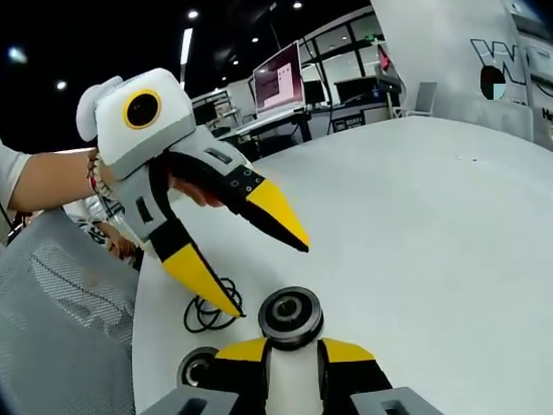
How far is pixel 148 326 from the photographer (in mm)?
163

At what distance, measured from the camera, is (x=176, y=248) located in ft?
0.359

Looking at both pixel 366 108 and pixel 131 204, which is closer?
pixel 131 204

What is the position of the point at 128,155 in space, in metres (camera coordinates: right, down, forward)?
(-0.101, -0.038, 0.117)

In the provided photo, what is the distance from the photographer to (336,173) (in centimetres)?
35.2

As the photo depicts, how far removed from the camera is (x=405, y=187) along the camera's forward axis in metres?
0.252

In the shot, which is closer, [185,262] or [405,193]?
[185,262]

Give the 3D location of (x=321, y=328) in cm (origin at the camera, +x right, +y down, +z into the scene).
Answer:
(2.9, 7.9, 12.1)

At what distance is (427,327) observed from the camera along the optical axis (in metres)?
0.095

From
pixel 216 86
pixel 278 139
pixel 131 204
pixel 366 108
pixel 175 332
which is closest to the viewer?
pixel 131 204

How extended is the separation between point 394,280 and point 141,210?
18.9 centimetres

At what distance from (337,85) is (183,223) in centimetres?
322.6

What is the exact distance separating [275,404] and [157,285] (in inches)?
7.93

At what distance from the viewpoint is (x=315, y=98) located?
231.1 cm

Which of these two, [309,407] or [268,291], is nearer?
[309,407]

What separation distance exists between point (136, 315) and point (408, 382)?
26.2 cm

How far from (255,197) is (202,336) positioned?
0.393ft

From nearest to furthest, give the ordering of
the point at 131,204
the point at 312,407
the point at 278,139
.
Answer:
the point at 312,407 < the point at 131,204 < the point at 278,139

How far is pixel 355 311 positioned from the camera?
0.418 ft

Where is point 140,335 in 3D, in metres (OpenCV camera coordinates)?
(-0.143, 0.123, 0.154)

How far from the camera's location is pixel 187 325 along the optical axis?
15.6cm

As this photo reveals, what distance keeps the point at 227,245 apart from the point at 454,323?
0.800ft

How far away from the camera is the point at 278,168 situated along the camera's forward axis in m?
0.469
